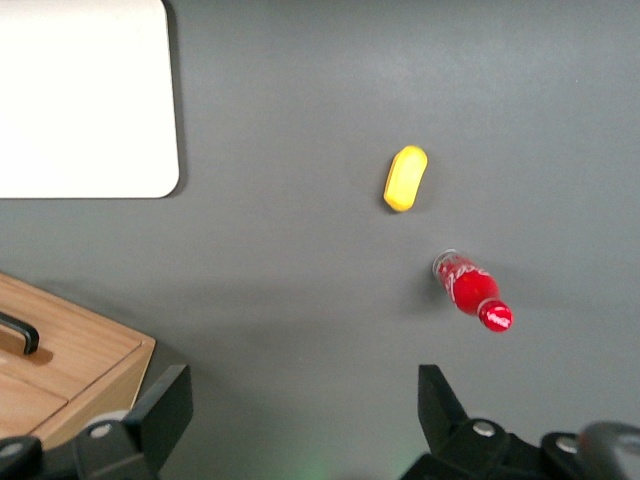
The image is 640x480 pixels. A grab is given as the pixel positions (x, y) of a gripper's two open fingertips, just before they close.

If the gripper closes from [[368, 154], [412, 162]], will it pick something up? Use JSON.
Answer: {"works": false, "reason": "finger_hits_object"}

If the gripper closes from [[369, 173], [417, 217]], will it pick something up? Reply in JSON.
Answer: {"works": true}

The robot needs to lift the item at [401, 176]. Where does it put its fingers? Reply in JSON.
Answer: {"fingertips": [[381, 171], [422, 184]]}

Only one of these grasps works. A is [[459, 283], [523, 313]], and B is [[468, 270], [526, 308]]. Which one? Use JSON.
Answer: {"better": "A", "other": "slips"}

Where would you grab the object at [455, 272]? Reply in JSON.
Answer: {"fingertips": [[471, 334], [504, 278]]}

